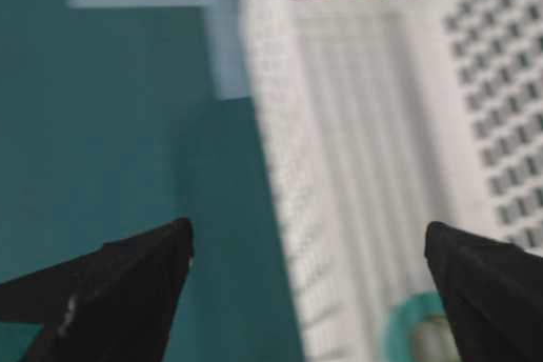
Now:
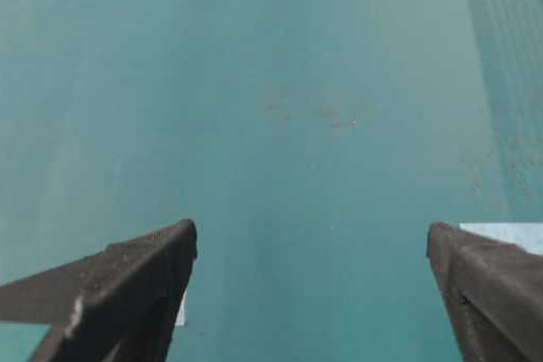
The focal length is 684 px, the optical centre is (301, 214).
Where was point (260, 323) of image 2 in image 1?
out of view
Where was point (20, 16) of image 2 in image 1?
out of view
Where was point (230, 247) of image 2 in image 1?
out of view
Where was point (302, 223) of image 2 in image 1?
out of view
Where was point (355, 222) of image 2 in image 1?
out of view
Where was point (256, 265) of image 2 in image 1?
out of view
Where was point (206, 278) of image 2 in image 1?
out of view
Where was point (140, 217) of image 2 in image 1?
out of view
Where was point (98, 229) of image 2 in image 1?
out of view
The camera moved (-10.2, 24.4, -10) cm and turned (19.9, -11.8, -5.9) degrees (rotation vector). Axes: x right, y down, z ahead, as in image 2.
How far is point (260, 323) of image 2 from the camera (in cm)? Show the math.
In image 1: out of view, so can't triangulate
Depth by eye ≈ 29.9 cm
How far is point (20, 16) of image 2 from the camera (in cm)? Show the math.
In image 1: out of view, so can't triangulate
Depth by eye ≈ 39.7 cm
